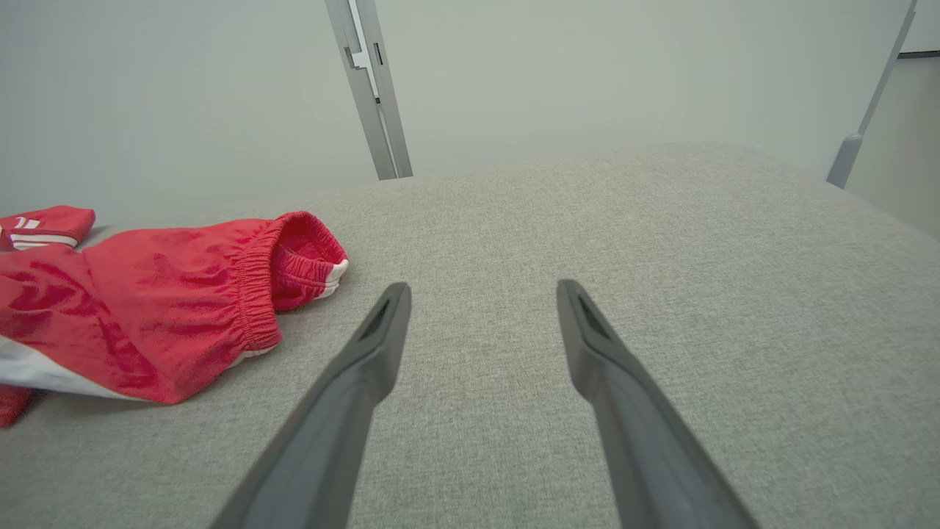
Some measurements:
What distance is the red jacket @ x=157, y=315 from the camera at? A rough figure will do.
8 inches
